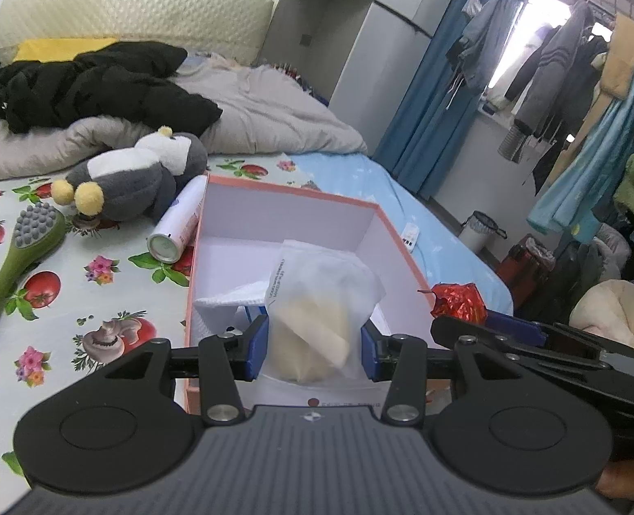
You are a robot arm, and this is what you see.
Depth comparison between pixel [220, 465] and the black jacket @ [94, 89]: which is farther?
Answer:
The black jacket @ [94, 89].
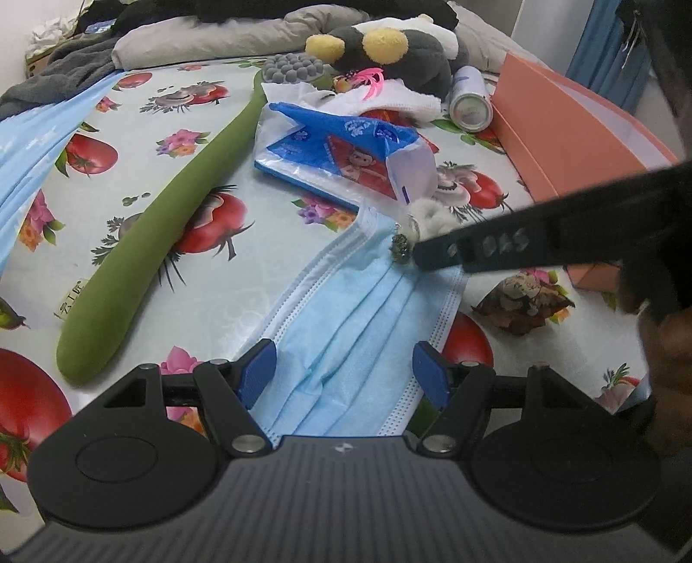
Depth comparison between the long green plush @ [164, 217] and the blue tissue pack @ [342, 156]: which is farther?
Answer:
The blue tissue pack.
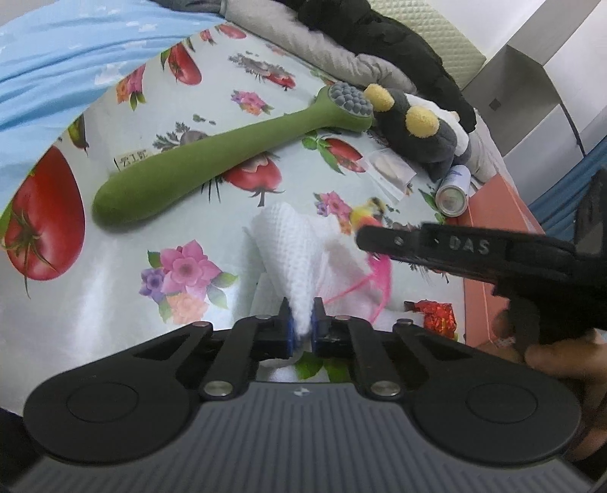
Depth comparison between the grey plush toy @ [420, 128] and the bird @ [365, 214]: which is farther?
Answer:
The grey plush toy.
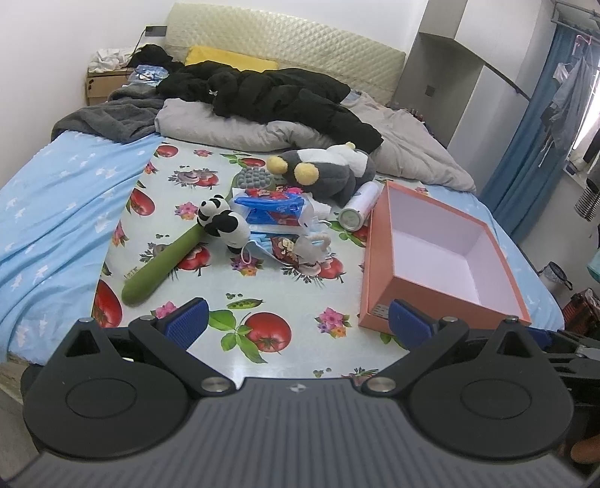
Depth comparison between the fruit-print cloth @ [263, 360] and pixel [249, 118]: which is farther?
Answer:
Pixel [249, 118].
